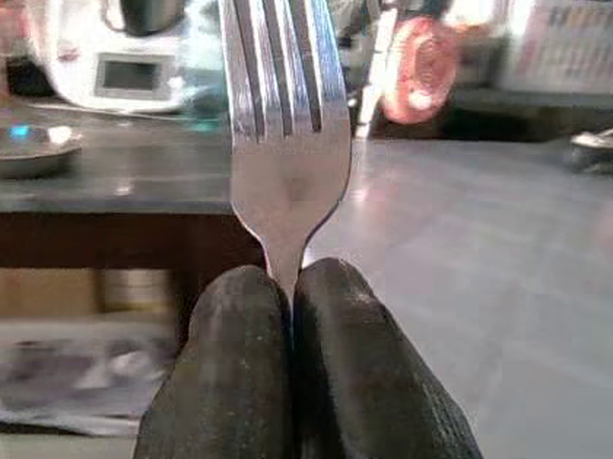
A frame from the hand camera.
Point (418, 408) has a depth from the camera of 6.3 centimeters.
In this image, the depth of point (329, 48) is roughly 12.5 centimeters.
Comparing point (342, 172) and point (406, 279), the smaller distance from the camera belongs to point (342, 172).
Comparing point (110, 102) and point (393, 254), the smaller distance from the camera belongs to point (393, 254).
The distance from the camera to point (375, 338) is 7.2 centimeters.
Point (110, 102) and point (342, 172) are 88.6 centimeters apart.
Measured point to point, point (329, 48) and point (418, 408) are 8.5 centimeters apart.
